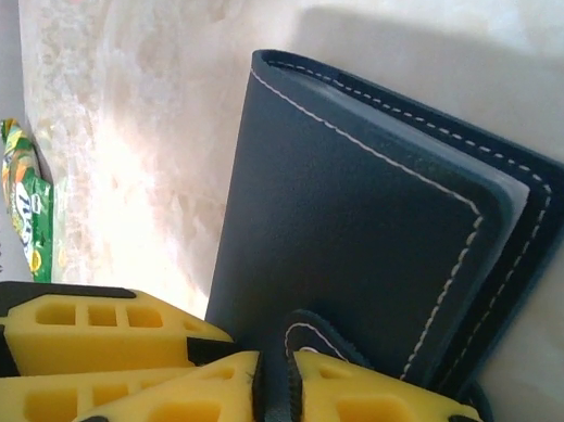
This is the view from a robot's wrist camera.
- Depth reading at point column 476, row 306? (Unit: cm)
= 7.0
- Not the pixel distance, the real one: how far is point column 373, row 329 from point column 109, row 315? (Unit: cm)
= 8.0
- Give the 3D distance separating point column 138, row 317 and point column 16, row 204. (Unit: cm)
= 41.9
